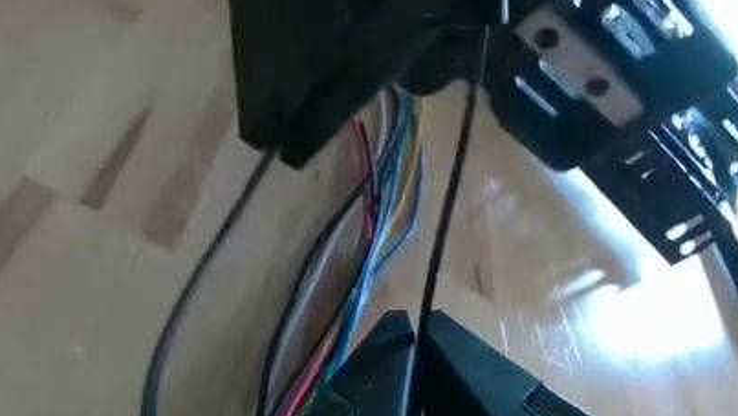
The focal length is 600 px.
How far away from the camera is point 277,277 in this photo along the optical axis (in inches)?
7.30

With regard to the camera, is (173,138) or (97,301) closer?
(97,301)

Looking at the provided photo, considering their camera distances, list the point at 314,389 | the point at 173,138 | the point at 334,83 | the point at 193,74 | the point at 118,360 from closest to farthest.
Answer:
the point at 334,83 → the point at 118,360 → the point at 314,389 → the point at 173,138 → the point at 193,74

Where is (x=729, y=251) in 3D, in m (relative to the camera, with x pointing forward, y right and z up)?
(0.540, 0.328, -0.040)

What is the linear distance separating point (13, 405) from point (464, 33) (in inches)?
4.97

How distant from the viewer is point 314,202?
0.718 ft

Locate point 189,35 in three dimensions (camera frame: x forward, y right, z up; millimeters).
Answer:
(230, -69, 66)

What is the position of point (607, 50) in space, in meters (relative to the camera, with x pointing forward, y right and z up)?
(0.156, 0.061, 0.040)

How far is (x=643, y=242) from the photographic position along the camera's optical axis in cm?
44.2

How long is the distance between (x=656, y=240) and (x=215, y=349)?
34.0cm

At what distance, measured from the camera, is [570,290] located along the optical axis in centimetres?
31.4

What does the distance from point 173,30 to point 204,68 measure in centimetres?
1.9

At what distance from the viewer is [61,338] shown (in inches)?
5.19

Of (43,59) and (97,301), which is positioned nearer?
(97,301)

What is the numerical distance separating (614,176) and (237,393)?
1.000ft

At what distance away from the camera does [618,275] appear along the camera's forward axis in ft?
1.215

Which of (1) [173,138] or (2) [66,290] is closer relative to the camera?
(2) [66,290]

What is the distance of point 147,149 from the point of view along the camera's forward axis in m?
0.182

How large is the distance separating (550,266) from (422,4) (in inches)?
9.46

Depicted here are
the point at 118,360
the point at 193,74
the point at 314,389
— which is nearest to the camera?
the point at 118,360

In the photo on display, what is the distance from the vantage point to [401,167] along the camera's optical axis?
27.3 cm

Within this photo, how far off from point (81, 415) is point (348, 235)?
11.5 cm

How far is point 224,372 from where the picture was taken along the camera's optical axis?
0.502ft
